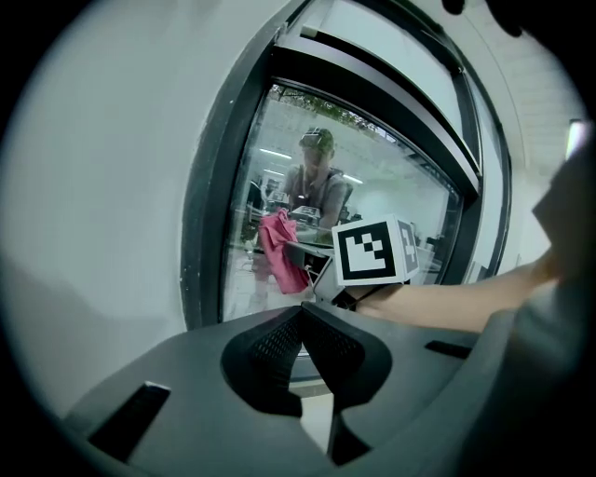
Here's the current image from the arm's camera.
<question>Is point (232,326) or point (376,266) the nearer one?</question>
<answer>The closer one is point (232,326).</answer>
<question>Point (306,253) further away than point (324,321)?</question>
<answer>Yes.</answer>
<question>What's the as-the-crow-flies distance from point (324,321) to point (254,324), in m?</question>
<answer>Straight line: 0.042 m.</answer>
